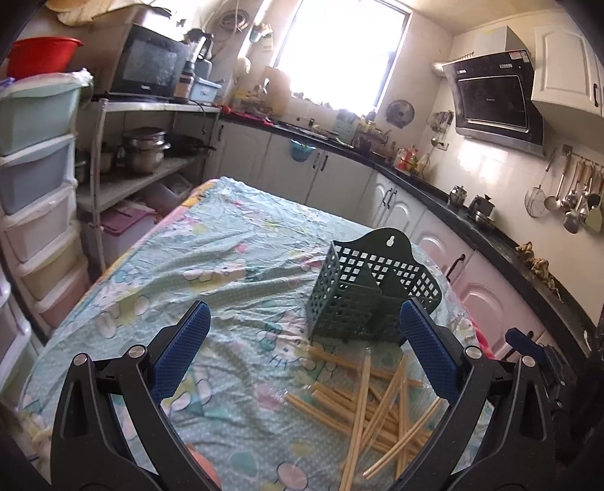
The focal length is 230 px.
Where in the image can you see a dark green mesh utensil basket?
(371, 293)

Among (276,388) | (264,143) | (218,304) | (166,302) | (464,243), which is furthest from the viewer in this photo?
(264,143)

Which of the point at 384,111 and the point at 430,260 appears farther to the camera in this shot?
the point at 384,111

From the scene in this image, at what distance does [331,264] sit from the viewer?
0.965 ft

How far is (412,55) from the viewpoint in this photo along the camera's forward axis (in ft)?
5.357

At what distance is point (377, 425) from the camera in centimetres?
19.5

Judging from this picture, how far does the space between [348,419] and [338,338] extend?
129 millimetres

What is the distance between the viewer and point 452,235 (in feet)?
2.488

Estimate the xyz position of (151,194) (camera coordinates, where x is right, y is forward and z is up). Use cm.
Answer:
(-85.7, 111.0, 26.5)

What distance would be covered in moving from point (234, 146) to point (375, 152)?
1.271 metres

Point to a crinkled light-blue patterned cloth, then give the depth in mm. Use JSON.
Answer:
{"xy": [196, 264], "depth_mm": 349}

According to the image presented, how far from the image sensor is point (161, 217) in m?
1.130

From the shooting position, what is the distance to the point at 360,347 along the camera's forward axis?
0.314m

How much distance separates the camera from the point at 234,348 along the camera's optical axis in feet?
0.812

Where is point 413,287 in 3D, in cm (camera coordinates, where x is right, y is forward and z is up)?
(19.1, 35.9, -7.9)

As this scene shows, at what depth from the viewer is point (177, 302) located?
0.889ft

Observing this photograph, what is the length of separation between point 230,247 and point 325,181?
4.695ft

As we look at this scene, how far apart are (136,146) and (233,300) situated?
3.068 ft

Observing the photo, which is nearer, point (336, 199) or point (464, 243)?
point (464, 243)
